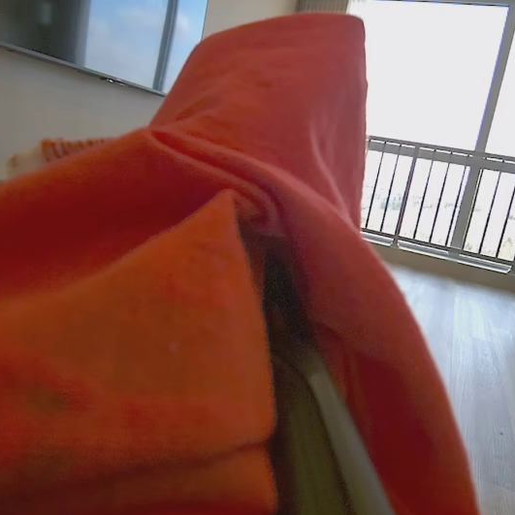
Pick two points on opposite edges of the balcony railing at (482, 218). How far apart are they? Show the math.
Actual span ≈ 75.7 cm
Opposite edges: (476, 260), (492, 154)
Apparent span = √((492 - 476)² + (260 - 154)²) = 107 px
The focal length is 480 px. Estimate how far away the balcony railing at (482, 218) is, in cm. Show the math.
Distance from the camera = focal length × actual span / apparent span = 480 × 75.7 / 107 = 339.6 cm
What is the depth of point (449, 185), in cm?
347.0
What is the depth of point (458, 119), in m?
3.431
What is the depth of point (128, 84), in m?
2.033
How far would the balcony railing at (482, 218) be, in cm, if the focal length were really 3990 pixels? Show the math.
Distance from the camera = focal length × actual span / apparent span = 3990 × 75.7 / 107 = 2822.8 cm
